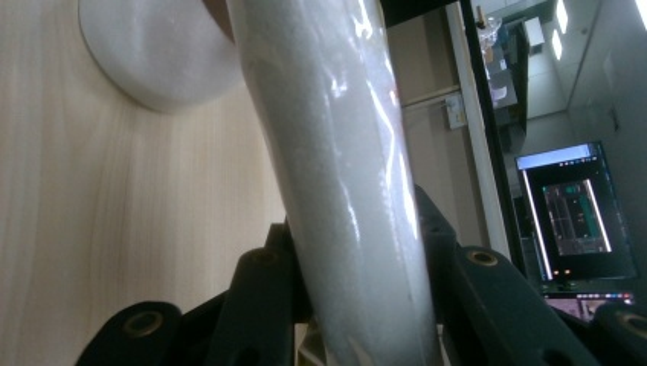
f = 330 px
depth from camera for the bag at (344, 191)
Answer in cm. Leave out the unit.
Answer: 6.4
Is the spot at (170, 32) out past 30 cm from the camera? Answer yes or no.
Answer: no
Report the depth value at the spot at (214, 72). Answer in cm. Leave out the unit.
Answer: 16.3
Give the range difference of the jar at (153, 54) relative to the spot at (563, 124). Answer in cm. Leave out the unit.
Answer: -307.8
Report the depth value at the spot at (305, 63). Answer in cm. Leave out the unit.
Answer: 6.1
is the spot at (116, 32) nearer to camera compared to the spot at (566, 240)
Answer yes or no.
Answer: yes
